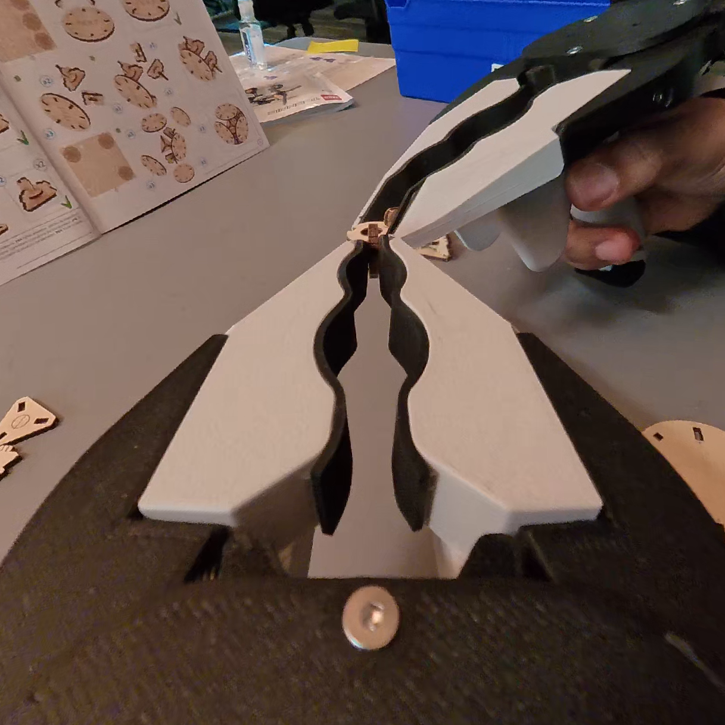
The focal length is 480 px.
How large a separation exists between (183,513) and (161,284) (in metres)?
0.272

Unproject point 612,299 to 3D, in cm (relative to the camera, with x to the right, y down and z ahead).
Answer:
(14.0, -3.8, 26.0)

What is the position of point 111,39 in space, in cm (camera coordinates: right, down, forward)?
(-18.8, -24.5, 33.4)

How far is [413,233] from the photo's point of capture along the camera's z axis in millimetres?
149

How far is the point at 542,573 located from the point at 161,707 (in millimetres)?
43

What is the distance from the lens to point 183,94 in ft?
1.243

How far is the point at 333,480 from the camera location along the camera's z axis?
0.243 ft

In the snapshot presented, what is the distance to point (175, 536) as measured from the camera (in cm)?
6.6

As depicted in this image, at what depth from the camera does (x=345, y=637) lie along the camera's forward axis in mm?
54

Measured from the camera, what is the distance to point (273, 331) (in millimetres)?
97

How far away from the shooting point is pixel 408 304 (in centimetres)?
10.4

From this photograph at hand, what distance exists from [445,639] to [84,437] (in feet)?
0.742

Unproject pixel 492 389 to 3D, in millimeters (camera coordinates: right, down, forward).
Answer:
(23, 4, 84)

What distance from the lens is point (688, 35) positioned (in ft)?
0.478

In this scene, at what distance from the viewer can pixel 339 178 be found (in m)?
0.387
